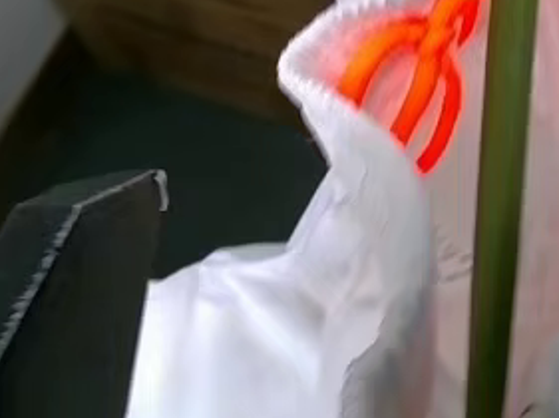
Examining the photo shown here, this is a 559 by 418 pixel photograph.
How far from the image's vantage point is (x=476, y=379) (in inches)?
3.82

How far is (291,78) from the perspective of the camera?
11.9 centimetres

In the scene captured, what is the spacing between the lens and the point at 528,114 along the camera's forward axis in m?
0.105

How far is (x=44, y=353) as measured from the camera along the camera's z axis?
70mm

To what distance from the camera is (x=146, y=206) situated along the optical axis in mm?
99

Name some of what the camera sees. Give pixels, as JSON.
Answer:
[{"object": "thin olive-bronze wire hanger", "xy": [514, 76]}, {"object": "large white cloth shorts", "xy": [400, 279]}]

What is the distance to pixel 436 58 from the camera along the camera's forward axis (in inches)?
4.58

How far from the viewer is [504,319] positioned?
9.9cm
